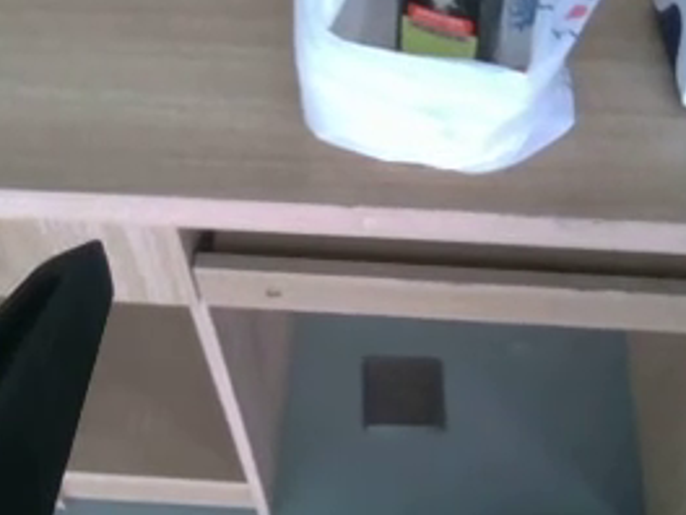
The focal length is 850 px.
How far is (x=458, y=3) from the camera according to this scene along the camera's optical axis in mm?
534

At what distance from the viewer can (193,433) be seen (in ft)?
3.53

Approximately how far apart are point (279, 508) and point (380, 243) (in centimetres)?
64.3

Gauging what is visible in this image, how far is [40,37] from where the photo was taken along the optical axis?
0.61 meters

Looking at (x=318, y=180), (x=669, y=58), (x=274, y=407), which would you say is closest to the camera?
(x=318, y=180)

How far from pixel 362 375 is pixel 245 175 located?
76.3cm

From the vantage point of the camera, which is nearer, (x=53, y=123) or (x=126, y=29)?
(x=53, y=123)

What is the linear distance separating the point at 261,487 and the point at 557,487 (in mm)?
412

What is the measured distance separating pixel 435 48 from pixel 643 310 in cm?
24.0

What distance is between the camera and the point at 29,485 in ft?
0.33

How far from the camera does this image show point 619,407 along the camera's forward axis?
122.4 centimetres

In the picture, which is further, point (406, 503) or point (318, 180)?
point (406, 503)

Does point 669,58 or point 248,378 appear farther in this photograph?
point 248,378

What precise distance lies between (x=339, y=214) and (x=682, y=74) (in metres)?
0.24

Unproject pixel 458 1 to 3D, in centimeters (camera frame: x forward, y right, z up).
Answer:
(53.2, 7.0, 15.4)

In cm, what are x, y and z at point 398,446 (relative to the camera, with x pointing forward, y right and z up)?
(119.4, 7.7, -26.4)

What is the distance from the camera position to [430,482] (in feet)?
3.82

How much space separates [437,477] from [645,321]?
594mm

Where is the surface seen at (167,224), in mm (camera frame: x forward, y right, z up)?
(538, -108, 19)

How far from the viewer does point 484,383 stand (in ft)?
4.09

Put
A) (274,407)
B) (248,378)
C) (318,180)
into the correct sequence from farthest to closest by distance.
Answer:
(274,407) > (248,378) > (318,180)

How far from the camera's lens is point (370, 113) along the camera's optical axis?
478 mm

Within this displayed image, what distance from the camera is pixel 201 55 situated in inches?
23.44
